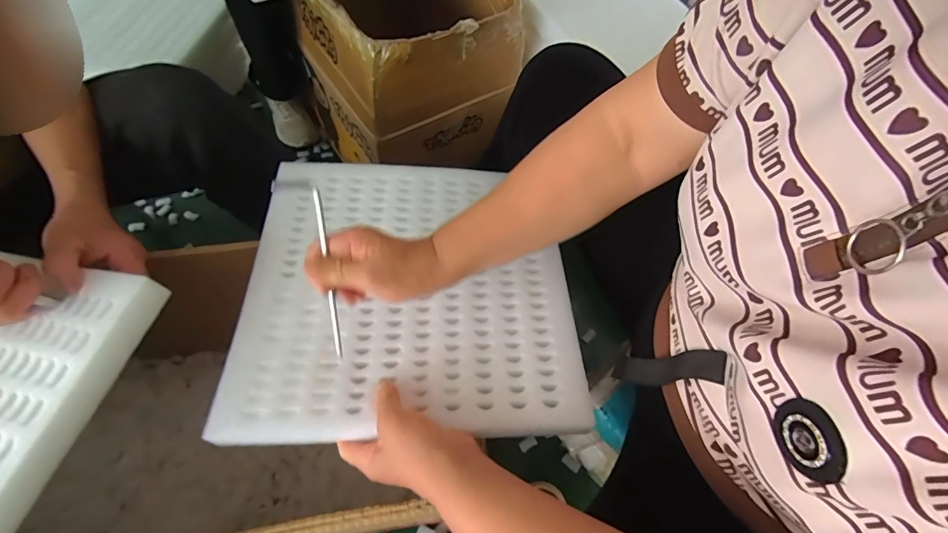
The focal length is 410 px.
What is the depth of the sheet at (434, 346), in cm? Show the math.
Edges: (208, 412), (593, 409)
True size ≈ 42.4 cm
Size in pixels = √((593 − 208)² + (412 − 409)²) = 385 px
Distance from the camera = focal length × true size / size in pixels = 410 × 42.4 / 385 = 45.2 cm
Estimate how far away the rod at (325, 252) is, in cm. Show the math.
Edges: (315, 186), (340, 358)
True size ≈ 14.7 cm
Size in pixels = √((340 − 315)² + (358 − 186)²) = 174 px
Distance from the camera = focal length × true size / size in pixels = 410 × 14.7 / 174 = 34.6 cm
